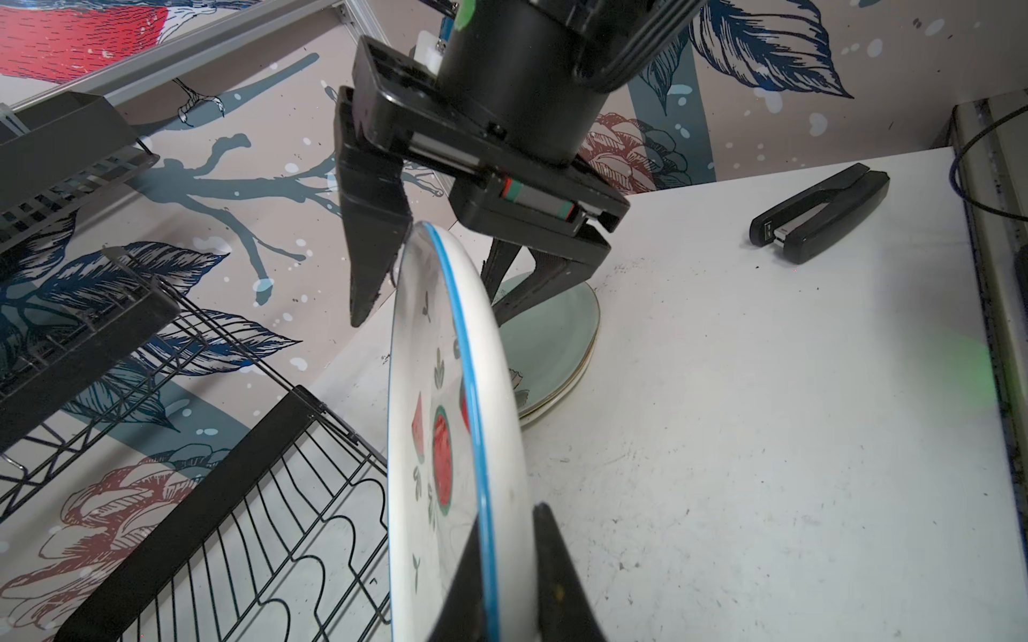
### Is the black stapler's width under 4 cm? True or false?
False

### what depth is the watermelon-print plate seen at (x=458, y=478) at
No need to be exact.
Roughly 14 cm

